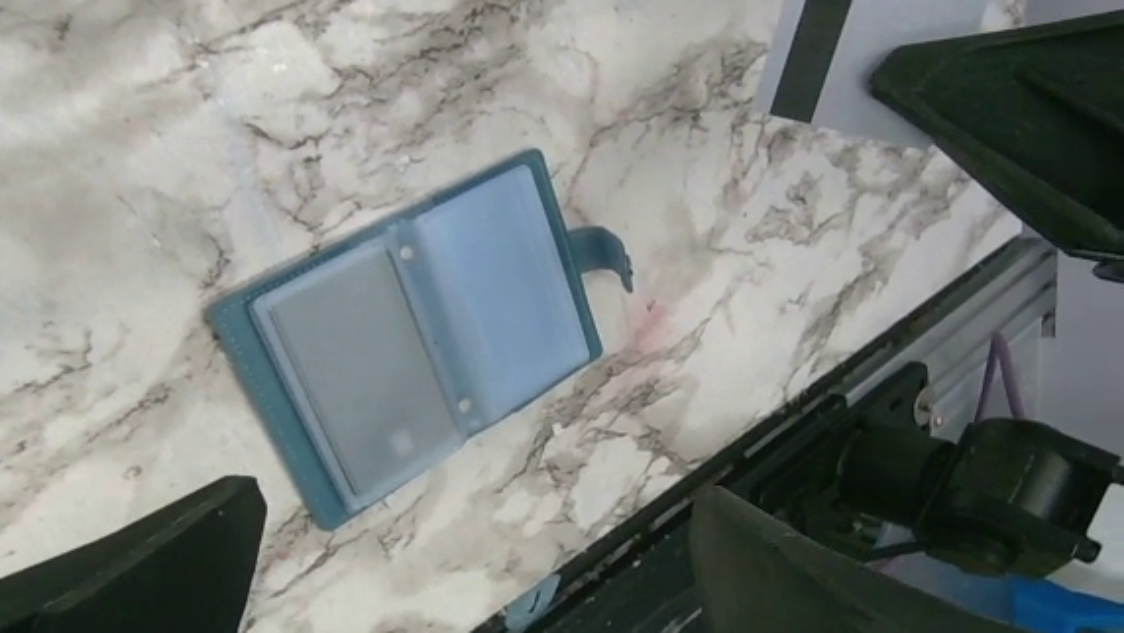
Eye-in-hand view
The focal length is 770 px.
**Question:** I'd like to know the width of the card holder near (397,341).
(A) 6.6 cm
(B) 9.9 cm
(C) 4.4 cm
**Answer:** B

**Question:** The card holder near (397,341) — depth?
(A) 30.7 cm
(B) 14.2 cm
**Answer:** A

